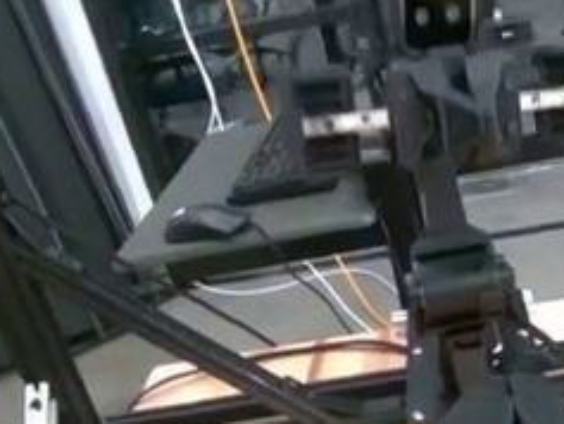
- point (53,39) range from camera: 133 in
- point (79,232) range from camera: 132 in
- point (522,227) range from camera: 115 in
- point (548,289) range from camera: 96 in
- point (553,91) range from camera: 17 in
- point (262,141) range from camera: 53 in
